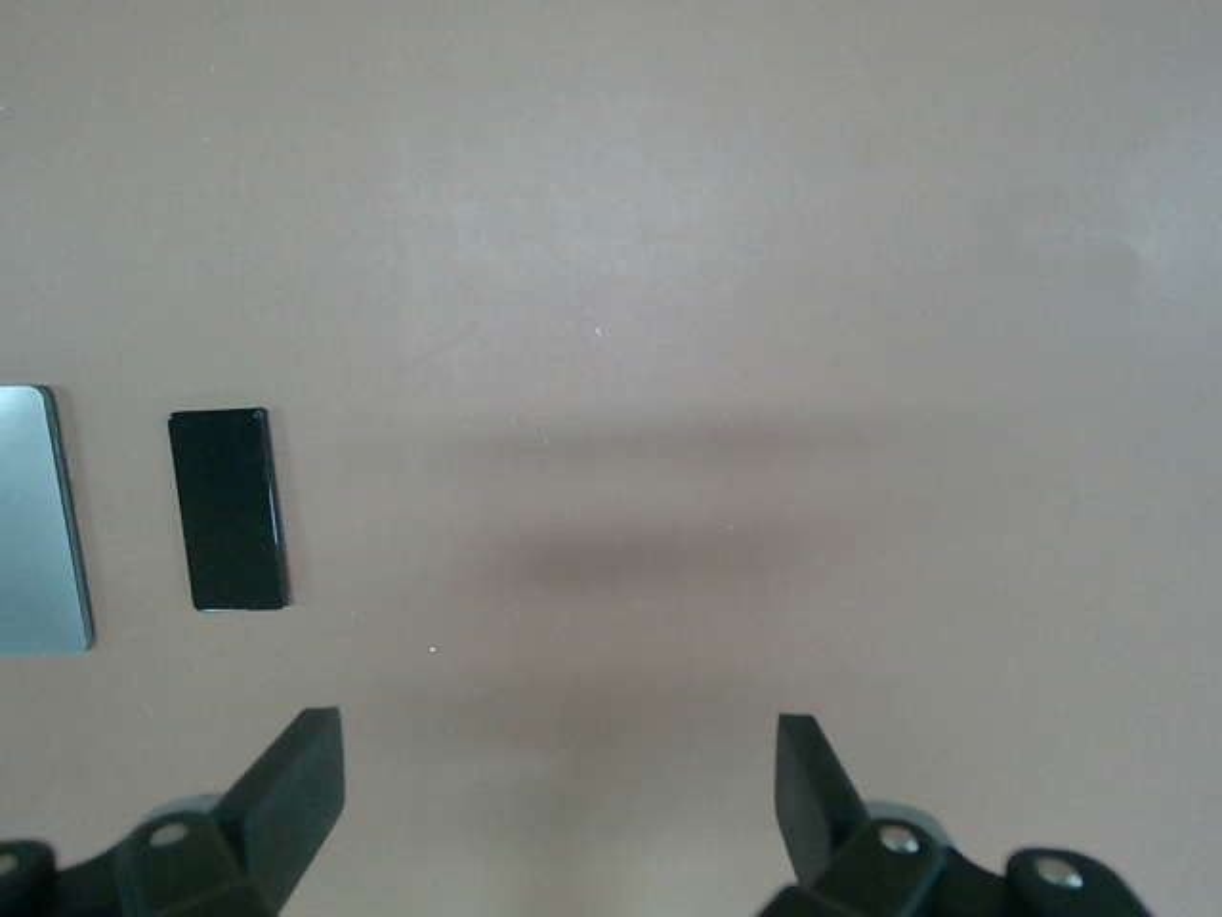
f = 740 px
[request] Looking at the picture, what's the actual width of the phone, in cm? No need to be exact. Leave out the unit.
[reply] 8
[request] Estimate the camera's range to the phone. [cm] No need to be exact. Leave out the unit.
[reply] 56
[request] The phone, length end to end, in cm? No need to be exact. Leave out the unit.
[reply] 16
